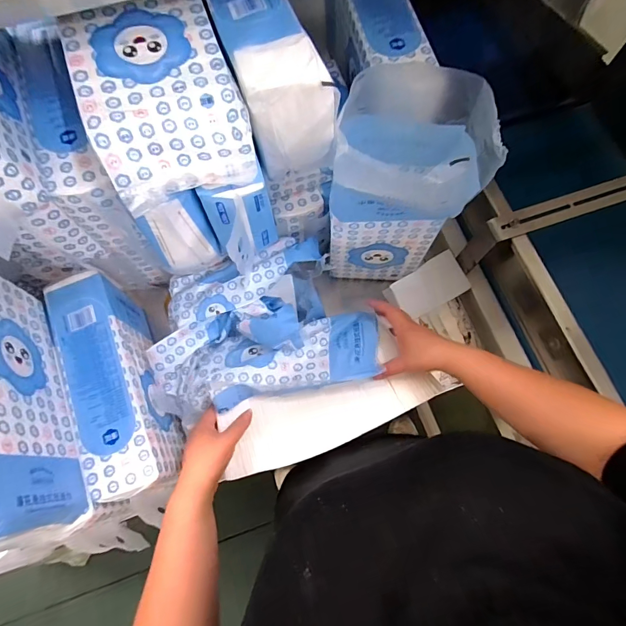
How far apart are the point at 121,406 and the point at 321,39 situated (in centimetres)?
71.2

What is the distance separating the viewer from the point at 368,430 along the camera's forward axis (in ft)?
1.901

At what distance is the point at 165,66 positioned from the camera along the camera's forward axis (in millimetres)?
390

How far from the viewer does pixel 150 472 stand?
0.481 metres

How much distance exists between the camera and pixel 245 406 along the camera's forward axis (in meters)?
0.568

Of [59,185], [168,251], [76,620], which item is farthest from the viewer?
[76,620]

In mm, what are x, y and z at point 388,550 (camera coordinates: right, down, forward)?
(50, 159, 252)

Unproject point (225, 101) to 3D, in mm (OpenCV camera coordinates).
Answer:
(-92, -222, 396)

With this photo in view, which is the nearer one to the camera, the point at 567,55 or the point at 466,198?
the point at 466,198

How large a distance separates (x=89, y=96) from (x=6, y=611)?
1640 millimetres

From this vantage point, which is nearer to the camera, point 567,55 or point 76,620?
point 567,55

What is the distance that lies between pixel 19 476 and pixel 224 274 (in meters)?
0.367

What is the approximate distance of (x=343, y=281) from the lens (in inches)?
29.86

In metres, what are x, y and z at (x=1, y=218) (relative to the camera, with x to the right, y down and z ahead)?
(-0.340, -0.103, 0.412)

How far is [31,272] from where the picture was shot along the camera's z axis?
1.948ft

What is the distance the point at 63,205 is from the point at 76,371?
0.226 metres

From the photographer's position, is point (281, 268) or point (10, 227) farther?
point (281, 268)

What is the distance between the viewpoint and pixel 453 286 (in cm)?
73.1

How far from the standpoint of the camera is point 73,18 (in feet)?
1.305

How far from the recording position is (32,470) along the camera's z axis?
1.304ft

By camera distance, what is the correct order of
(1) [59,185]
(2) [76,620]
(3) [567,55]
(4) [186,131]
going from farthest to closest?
(2) [76,620] > (3) [567,55] > (1) [59,185] > (4) [186,131]

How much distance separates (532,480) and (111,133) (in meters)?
0.477

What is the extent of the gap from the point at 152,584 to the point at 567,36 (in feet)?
3.977
